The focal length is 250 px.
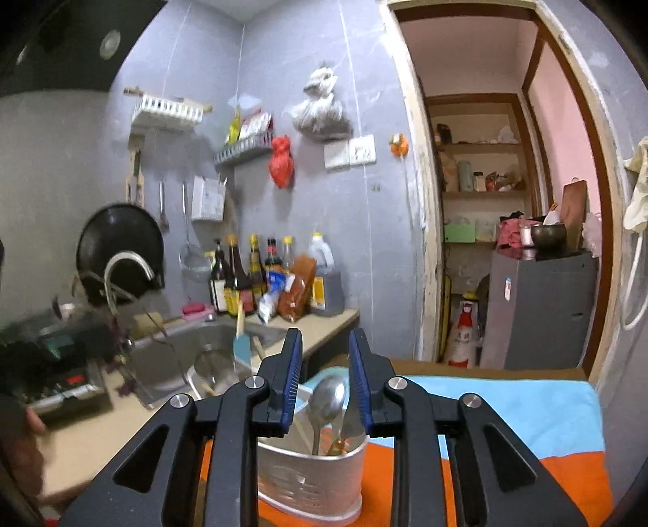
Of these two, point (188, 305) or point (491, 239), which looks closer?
point (188, 305)

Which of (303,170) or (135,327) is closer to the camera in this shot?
(135,327)

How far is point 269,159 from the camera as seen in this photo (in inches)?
34.86

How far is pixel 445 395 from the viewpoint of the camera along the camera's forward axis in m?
0.292

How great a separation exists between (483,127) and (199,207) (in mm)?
2123

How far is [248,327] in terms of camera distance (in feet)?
2.304

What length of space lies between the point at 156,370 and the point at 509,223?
195.1 centimetres

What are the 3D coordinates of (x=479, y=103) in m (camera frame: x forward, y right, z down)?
(1.363, 1.274, -1.356)

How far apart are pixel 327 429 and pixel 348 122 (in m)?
0.798

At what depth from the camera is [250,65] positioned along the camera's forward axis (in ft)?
2.839

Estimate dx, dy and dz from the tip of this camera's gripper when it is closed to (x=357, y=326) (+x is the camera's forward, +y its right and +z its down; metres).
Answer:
(0.681, 0.117, 0.147)

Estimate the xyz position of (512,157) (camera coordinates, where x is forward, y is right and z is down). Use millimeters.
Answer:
(1414, 1543, -915)

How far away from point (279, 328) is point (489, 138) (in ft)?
6.834

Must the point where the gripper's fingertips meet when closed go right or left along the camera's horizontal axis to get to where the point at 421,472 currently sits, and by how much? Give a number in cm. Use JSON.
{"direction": "right", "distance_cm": 2.2}

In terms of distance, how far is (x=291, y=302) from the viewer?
0.734 meters

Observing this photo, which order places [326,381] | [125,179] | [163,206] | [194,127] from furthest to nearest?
[194,127], [163,206], [125,179], [326,381]

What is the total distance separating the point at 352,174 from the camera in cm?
73.7

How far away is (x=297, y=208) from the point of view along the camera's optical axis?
85.6 centimetres

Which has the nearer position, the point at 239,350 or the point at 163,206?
the point at 239,350

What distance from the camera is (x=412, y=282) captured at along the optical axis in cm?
70.3

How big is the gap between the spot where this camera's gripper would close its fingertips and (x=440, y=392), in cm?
28.1

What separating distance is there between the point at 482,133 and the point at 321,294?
1.928 meters

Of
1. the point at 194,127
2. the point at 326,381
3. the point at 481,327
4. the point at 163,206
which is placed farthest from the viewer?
the point at 481,327

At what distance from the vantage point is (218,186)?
2.769 ft

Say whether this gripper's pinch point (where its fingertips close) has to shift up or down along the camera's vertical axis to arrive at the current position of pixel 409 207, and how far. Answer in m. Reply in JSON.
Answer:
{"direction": "up", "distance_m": 0.220}

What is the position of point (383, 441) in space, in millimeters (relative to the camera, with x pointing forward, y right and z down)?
(245, 75, 208)

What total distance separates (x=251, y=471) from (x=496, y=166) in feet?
7.289
